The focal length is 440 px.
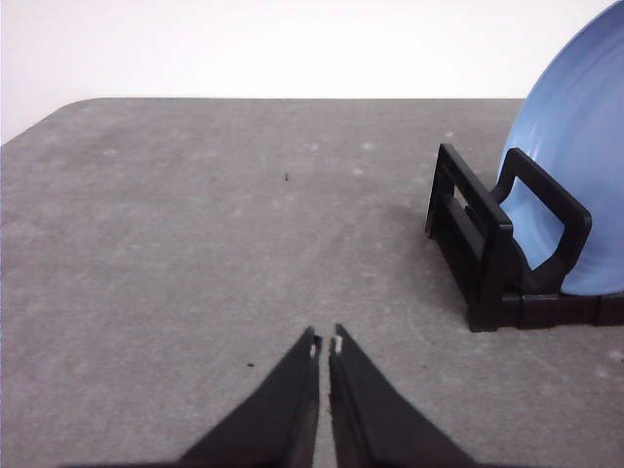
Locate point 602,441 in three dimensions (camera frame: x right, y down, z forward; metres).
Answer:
(0.146, 0.110, 0.234)

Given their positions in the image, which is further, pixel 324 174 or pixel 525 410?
pixel 324 174

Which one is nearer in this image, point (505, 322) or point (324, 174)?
point (505, 322)

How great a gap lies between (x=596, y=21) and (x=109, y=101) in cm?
68.7

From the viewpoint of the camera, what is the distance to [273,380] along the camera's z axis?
0.300 feet

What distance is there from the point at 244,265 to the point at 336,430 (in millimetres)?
271

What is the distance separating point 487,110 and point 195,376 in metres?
0.594

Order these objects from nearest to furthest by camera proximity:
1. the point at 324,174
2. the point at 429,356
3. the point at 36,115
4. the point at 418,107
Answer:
the point at 429,356 → the point at 324,174 → the point at 418,107 → the point at 36,115

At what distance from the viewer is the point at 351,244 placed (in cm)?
38.8

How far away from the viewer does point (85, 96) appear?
735 mm

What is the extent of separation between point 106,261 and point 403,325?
0.800 feet

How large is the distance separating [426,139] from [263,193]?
0.247m

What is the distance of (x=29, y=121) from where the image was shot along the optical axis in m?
0.755

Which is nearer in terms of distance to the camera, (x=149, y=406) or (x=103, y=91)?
(x=149, y=406)

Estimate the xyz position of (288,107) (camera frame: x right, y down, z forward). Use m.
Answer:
(-0.058, -0.199, 0.701)

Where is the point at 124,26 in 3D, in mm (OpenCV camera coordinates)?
(-305, -314, 677)

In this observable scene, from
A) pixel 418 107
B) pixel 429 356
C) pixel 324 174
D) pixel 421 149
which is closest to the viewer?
pixel 429 356

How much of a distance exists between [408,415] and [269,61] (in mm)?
699

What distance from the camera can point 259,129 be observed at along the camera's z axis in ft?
2.046

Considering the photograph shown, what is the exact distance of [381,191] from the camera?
0.469m

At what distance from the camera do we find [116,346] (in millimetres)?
289

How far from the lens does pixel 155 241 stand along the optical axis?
39.1cm

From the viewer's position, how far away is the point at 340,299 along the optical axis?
12.89 inches
